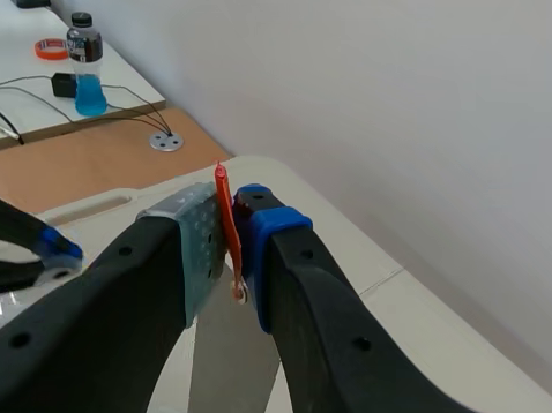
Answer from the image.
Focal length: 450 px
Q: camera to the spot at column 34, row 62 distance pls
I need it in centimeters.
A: About 113.7 cm from the camera.
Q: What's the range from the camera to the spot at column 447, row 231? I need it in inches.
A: About 25.3 in from the camera.
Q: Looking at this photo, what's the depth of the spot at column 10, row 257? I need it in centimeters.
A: Approximately 46.0 cm.
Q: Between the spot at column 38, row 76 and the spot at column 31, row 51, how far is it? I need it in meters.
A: That's roughly 0.143 m.
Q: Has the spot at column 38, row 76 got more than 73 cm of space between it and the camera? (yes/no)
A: yes
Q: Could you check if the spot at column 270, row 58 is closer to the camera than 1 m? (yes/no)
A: yes
